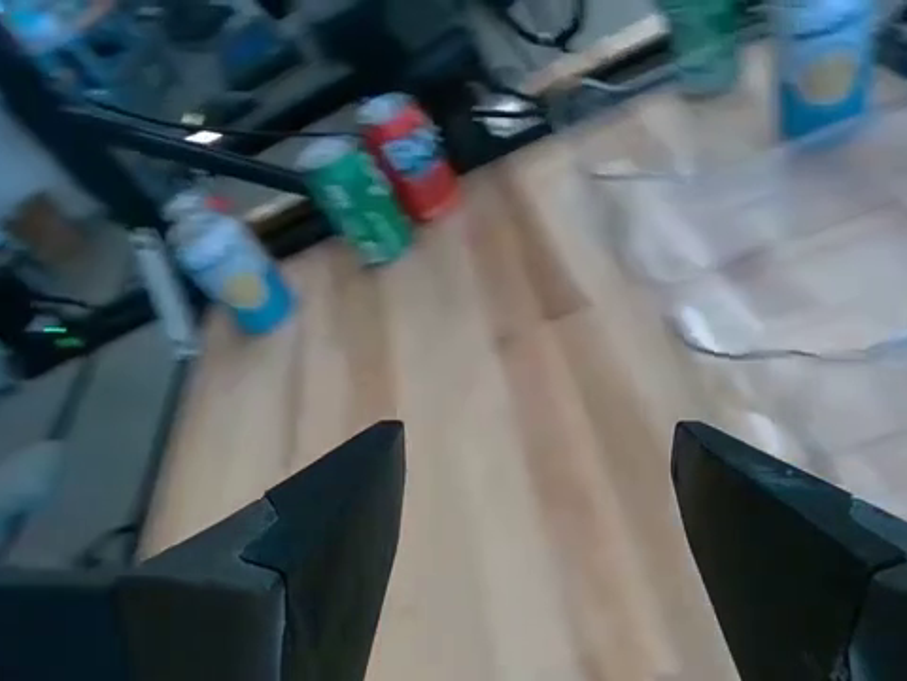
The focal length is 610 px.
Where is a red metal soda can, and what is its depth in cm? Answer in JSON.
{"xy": [403, 140], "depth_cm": 58.5}
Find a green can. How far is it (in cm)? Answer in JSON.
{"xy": [352, 192], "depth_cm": 56.9}
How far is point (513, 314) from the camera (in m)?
0.502
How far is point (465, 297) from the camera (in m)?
0.544
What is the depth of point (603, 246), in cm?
51.6
